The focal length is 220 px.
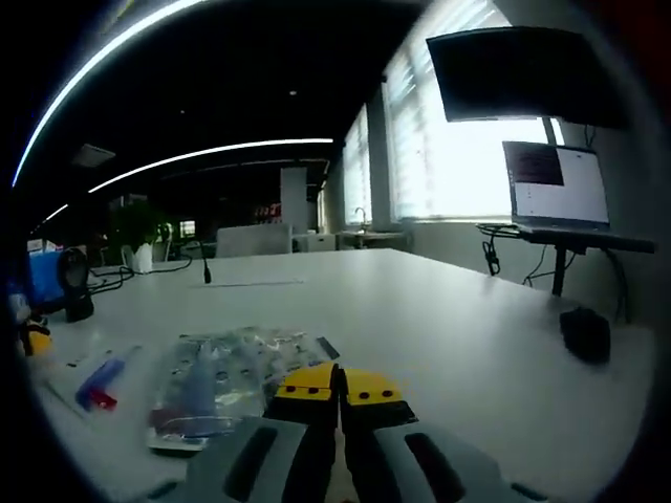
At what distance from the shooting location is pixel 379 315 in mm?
283

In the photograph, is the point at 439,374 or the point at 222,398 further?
the point at 439,374

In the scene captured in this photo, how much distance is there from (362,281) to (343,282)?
0.039 meters

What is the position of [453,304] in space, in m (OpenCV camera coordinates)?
(0.156, 0.068, 0.297)

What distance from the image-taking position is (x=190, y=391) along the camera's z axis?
114 mm

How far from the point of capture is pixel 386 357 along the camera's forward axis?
188mm

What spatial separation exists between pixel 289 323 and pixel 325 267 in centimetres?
35.2

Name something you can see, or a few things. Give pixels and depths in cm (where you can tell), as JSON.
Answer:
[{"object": "desk", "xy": [451, 304], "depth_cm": 29.8}, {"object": "clear packet", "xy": [225, 383]}]

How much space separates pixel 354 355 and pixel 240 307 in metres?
0.223

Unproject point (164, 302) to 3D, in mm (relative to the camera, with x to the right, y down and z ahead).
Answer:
(-363, 87, 321)

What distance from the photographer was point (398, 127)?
1.826m

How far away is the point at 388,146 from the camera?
6.558 feet

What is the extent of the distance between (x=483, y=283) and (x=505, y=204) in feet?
2.503

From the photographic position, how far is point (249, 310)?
1.025ft

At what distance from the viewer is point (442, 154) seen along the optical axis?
128.9cm

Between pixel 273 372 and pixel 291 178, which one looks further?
pixel 291 178

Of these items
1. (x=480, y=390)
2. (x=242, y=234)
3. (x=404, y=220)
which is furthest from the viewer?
(x=404, y=220)

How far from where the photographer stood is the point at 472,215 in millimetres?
1115
